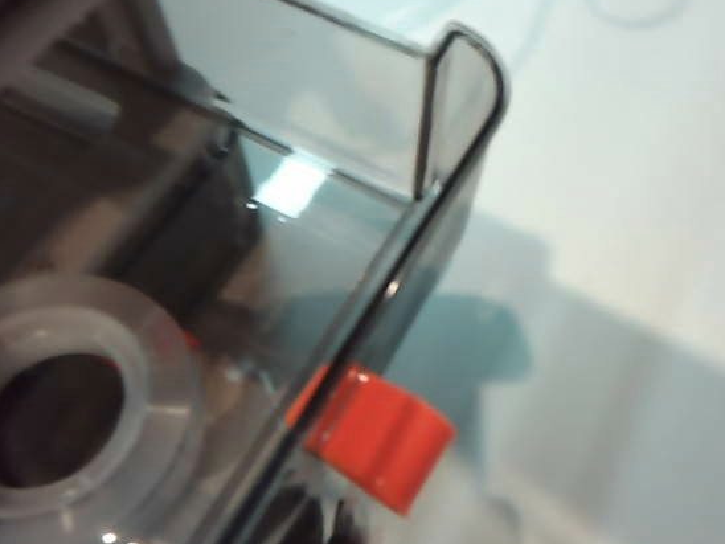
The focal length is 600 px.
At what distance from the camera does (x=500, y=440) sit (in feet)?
0.550

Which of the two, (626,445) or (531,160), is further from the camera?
(531,160)

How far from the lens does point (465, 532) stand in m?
0.156

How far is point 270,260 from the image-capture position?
0.195 metres

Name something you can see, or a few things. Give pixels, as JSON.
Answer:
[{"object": "transparent tape", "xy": [139, 403]}, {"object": "red handle", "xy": [373, 433]}]

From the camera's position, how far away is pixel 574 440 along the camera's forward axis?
0.167 metres

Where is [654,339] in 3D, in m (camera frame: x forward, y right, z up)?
(0.182, 0.090, -0.021)

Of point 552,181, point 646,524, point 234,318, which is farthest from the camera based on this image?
point 552,181

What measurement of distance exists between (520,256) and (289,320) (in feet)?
0.258

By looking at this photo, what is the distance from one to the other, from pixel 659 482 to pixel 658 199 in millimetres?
98

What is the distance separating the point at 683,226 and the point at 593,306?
4.7cm

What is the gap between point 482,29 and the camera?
25.1cm

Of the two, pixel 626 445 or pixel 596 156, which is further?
pixel 596 156

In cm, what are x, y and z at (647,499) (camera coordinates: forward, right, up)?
(15.9, 7.7, -6.1)

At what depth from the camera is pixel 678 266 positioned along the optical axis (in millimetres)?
194

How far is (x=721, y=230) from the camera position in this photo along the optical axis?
20.1 centimetres

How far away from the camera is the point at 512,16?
10.04 inches

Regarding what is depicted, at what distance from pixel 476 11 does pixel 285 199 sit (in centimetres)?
12.5
